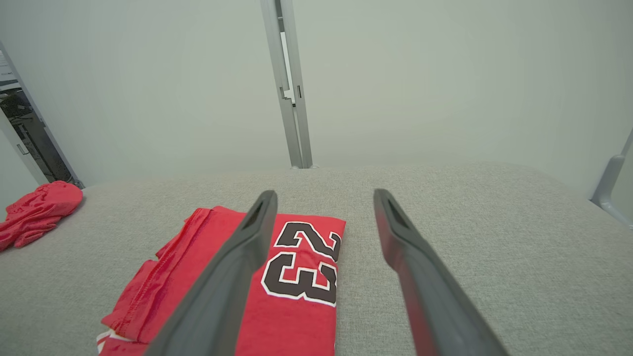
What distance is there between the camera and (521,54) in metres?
0.61

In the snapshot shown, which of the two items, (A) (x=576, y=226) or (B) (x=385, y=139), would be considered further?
(B) (x=385, y=139)

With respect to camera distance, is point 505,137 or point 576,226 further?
point 505,137

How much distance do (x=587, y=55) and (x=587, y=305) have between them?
73.6cm

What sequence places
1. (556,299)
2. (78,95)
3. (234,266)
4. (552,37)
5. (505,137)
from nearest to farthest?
(234,266) → (556,299) → (552,37) → (505,137) → (78,95)

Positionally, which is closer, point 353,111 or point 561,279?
point 561,279

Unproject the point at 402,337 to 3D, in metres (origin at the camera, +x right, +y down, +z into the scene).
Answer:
(0.073, 0.136, 0.204)

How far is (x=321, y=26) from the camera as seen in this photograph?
64.5 cm

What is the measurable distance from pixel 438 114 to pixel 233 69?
2.026ft

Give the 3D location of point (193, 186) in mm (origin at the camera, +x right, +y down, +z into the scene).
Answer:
(-250, 20, 497)

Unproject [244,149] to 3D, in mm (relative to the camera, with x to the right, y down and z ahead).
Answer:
(-249, -95, 849)

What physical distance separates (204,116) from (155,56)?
22.5cm

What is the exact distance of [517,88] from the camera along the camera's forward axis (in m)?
0.65

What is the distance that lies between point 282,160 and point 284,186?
0.41 meters

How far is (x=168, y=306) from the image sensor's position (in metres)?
0.23

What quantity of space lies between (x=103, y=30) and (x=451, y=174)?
3.447 ft

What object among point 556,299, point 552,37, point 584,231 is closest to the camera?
point 556,299

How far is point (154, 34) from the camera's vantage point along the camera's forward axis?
2.341ft

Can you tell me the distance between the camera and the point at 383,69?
2.204ft

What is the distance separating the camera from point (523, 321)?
0.20 meters

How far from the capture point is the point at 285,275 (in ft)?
0.78

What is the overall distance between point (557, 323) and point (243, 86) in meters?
0.81

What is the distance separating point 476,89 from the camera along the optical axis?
0.67 meters
